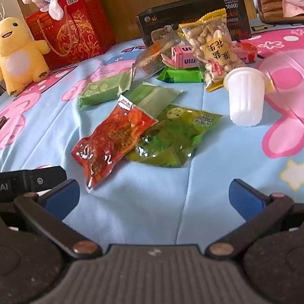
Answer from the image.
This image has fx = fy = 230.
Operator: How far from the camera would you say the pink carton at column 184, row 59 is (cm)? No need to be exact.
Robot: Approximately 27 cm
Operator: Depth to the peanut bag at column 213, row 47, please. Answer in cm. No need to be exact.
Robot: Approximately 24 cm
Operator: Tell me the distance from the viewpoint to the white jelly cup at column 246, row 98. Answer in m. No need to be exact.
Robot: Approximately 0.19 m
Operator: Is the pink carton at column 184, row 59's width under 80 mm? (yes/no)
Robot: Yes
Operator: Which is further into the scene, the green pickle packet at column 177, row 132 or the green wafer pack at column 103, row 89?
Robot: The green wafer pack
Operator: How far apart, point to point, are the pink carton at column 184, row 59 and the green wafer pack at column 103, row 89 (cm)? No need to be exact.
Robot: Approximately 12 cm
